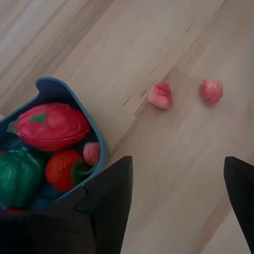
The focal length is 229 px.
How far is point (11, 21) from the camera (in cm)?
28.2
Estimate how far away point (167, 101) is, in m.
0.237
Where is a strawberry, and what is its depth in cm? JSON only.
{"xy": [63, 172], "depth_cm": 21.7}
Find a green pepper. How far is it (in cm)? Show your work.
Pixel: (16, 177)
Opposite edges: (0, 203), (30, 153)
Size in the image = √((30 − 0)² + (203 − 153)²) = 58 px
Physical size ≈ 5.4 cm
Distance from the camera = focal length × physical size ÷ size in the image = 229 × 5.4 ÷ 58 = 21.3 cm
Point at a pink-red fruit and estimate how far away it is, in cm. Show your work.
Pixel: (51, 126)
Opposite edges: (41, 104), (62, 149)
Size in the image = √((62 − 41)² + (149 − 104)²) = 50 px
Physical size ≈ 4.6 cm
Distance from the camera = focal length × physical size ÷ size in the image = 229 × 4.6 ÷ 50 = 21.1 cm
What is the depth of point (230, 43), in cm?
26.3
